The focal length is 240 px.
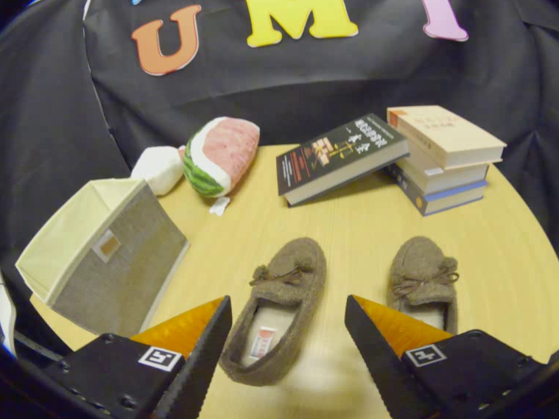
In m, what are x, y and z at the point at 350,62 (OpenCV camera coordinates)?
(0.207, -0.499, 0.553)

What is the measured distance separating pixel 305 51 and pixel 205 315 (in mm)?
763

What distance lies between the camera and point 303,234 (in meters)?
0.394

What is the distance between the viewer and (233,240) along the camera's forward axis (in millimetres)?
416

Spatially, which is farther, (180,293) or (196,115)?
(196,115)

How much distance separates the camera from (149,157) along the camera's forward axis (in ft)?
1.816

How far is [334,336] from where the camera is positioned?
0.233 meters

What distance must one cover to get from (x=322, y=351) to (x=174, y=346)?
202 millimetres

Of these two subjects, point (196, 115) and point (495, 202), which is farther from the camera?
point (196, 115)

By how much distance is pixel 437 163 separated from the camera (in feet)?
1.088

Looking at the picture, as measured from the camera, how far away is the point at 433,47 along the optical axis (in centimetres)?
43.0

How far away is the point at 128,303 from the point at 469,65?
1.101 meters

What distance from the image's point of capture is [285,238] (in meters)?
0.396

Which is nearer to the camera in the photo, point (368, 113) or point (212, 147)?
point (212, 147)

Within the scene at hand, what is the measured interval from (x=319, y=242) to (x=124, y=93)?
104.6 cm

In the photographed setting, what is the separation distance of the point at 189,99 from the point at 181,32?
1.043ft

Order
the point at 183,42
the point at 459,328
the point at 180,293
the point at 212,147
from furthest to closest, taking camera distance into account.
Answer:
the point at 183,42, the point at 212,147, the point at 180,293, the point at 459,328

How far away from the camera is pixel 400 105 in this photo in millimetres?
606

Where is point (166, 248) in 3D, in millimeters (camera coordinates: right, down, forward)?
(-196, 80, 372)

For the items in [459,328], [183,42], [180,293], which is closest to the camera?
[459,328]

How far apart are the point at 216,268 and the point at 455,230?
404 mm

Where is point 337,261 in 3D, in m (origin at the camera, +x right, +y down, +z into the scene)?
(0.083, 0.088, 0.332)

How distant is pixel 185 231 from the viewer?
0.462 meters
